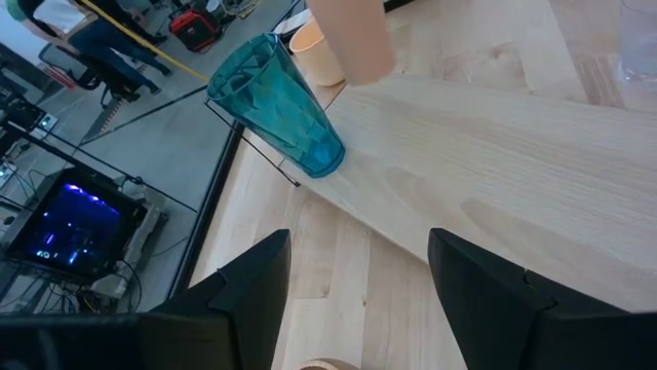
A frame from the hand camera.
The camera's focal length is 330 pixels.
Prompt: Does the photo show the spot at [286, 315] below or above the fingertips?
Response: below

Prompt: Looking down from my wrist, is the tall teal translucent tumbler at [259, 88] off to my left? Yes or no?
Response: yes

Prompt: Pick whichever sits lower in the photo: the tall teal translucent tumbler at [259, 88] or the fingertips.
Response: the fingertips

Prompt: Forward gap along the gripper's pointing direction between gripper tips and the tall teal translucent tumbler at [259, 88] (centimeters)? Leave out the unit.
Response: 21.4

